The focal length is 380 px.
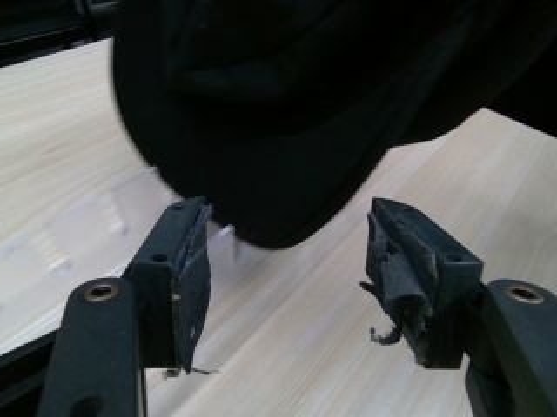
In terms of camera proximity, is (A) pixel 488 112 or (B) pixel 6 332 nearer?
(B) pixel 6 332

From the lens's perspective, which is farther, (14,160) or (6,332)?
(14,160)

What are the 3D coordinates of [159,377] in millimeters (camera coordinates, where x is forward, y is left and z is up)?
(206, 66, -95)

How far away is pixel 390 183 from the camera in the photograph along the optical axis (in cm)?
35.1

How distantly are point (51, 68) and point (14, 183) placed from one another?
192 millimetres

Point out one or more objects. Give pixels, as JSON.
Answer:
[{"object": "clear rack", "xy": [63, 235]}]

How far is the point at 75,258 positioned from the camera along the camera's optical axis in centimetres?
21.0

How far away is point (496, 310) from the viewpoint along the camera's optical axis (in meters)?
0.065

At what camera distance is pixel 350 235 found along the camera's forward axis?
0.982ft

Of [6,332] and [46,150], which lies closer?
[6,332]

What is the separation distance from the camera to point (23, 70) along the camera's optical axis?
405mm

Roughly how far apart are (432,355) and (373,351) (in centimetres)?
17.0

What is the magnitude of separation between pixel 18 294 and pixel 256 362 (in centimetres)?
13.6

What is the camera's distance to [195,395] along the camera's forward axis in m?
0.203

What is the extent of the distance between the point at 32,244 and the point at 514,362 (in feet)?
0.665

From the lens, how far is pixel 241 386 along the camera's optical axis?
21.0 cm

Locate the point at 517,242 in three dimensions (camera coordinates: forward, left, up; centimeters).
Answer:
(32.0, -19.6, -2.8)

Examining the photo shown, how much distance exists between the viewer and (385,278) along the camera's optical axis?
92 mm
